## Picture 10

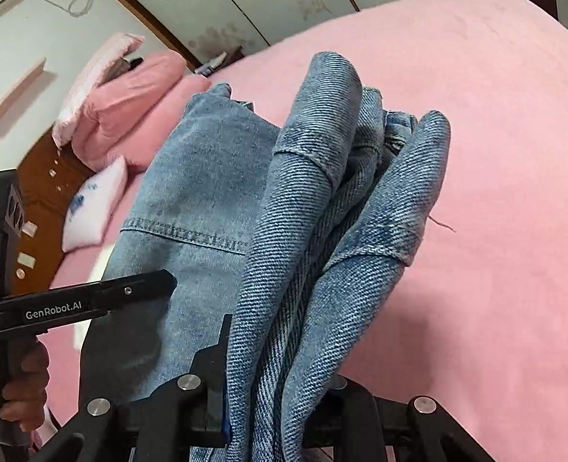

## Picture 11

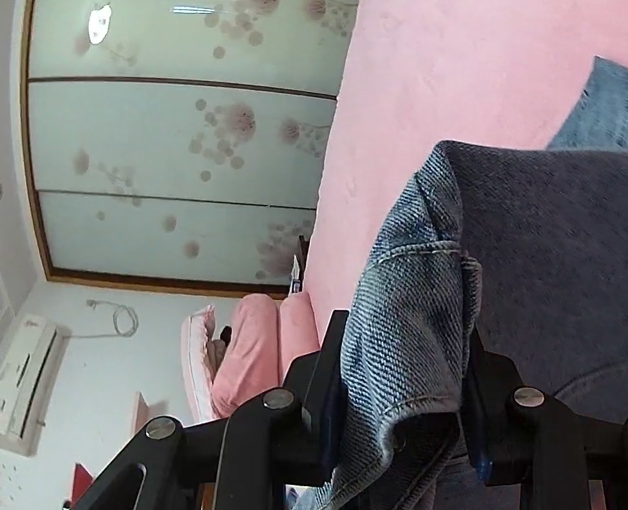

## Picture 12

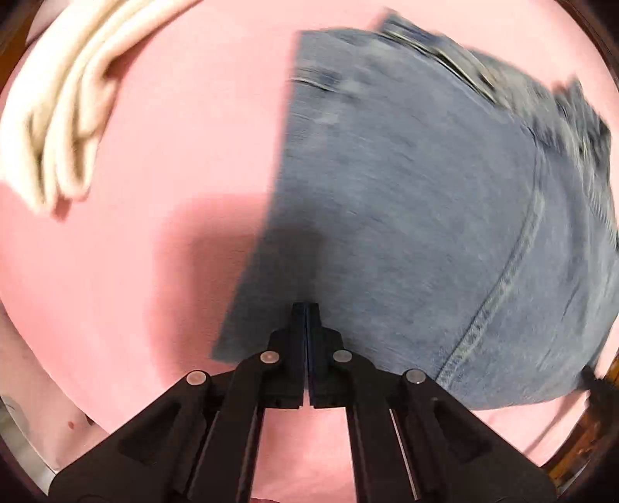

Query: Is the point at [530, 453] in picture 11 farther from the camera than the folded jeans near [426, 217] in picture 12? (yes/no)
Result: No
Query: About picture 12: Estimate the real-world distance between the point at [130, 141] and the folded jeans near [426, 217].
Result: 184 mm
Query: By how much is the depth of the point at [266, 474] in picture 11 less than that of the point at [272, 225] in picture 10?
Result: 21 mm
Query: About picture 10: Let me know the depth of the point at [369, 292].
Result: 77 mm
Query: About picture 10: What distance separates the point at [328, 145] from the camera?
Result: 83 mm
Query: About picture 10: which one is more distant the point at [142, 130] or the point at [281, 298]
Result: The point at [142, 130]
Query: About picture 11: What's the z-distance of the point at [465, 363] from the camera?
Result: 85 mm
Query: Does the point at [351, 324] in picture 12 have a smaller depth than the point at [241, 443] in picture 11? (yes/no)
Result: No
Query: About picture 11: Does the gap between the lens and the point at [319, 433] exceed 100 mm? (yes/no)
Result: No
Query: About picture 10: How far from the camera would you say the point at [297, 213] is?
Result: 82 mm
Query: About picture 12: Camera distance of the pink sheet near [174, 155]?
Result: 102 mm
